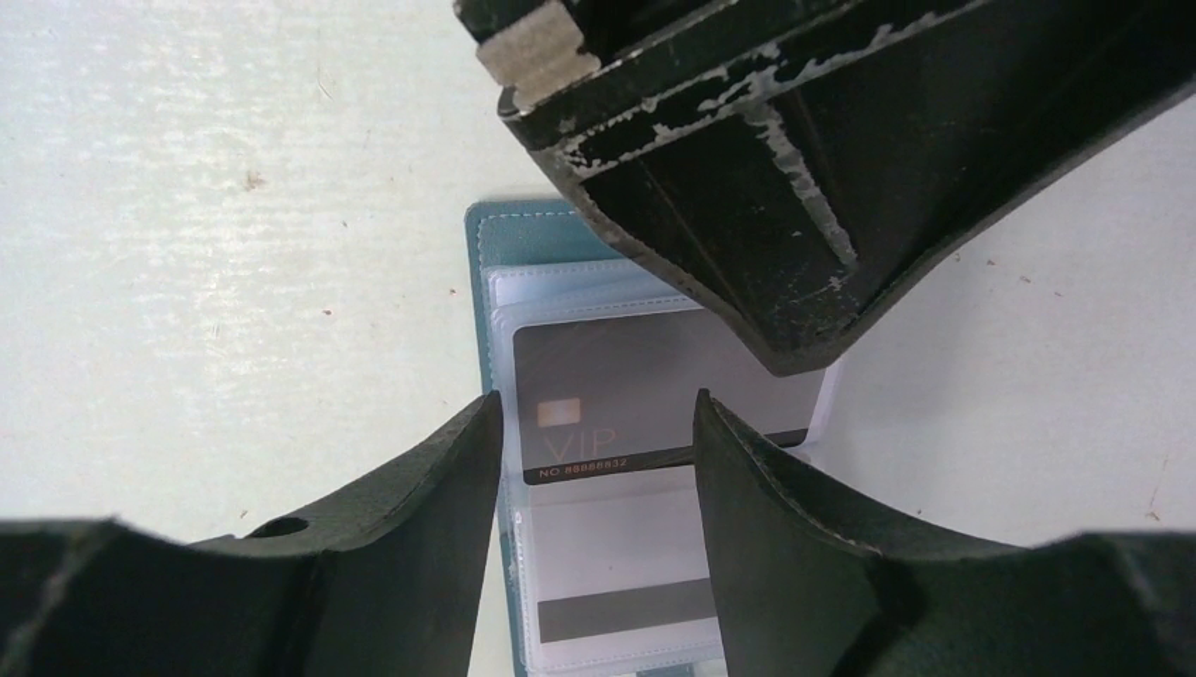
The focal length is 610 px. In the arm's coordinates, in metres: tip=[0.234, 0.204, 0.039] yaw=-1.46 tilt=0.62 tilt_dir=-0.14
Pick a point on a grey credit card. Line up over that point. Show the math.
Grey credit card: at (612, 373)
Spot straight below the gripper: (588, 388)
Gap right in the picture ≈ 0.007 m
Gap up in the picture ≈ 0.004 m
Picture right, in the arm's axes = (cos(yaw), sin(yaw)) = (cos(-1.46), sin(-1.46)) = (0.111, -0.994)
Picture up, in the arm's axes = (-sin(yaw), cos(yaw)) = (0.994, 0.111)
Move = gap right × picture right + gap up × picture up = 0.007 × (0.111, -0.994) + 0.004 × (0.994, 0.111) = (0.005, -0.007) m
Goal = tip + move = (0.234, 0.204) + (0.005, -0.007) = (0.239, 0.197) m
Length of the move = √(0.005² + (-0.007)²) = 0.009 m
Already lined up (within 0.02 m)? 0.009 < 0.02, so yes
